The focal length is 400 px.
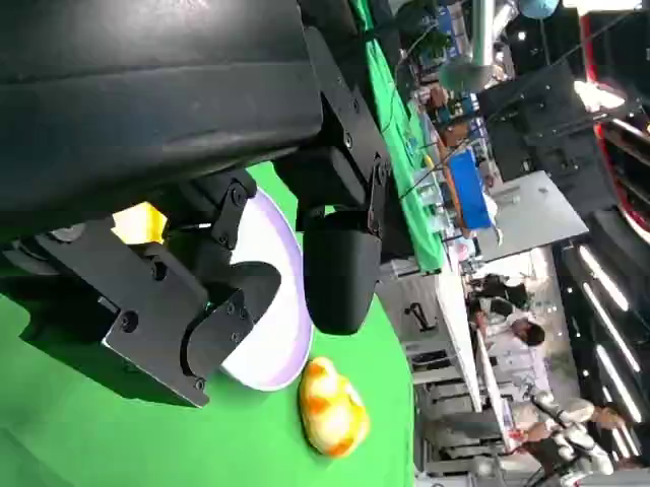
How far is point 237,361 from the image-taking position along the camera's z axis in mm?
319

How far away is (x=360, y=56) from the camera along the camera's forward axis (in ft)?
3.481

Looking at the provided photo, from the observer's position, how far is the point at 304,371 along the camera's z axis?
42.4 cm

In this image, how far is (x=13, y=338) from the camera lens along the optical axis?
0.614 ft

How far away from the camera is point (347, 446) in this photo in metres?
0.393
